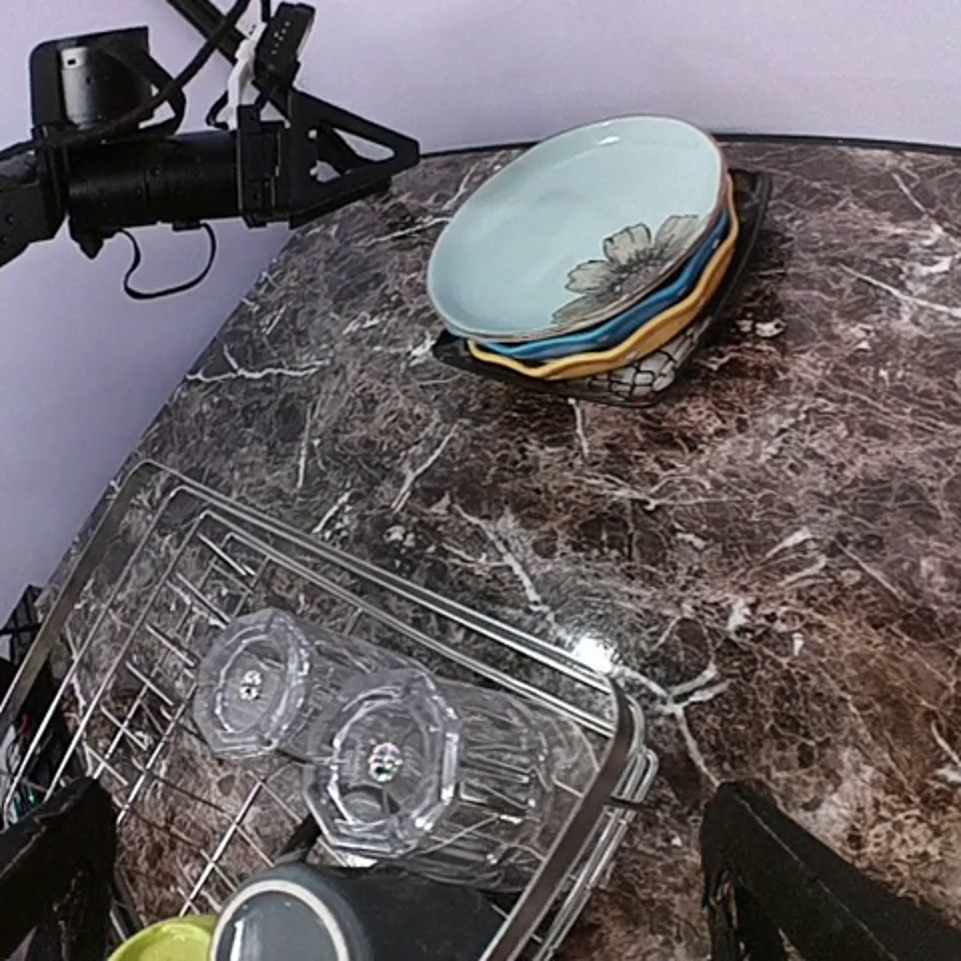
**i'm wondering: would 4.5 inches forward leave the fingertips short of the black floral plate @ (637, 385)? Return a boolean.**
true

**Tell me if the black floral plate @ (637, 385) is on the right or left side of the gripper as shown in the photo.**
right

**In the image, to move the pale teal plate @ (593, 215) to the black floral plate @ (637, 385), is the direction down or up?**
down

**Does the gripper move away from the pale teal plate @ (593, 215) when it travels right? Return a boolean.**
false

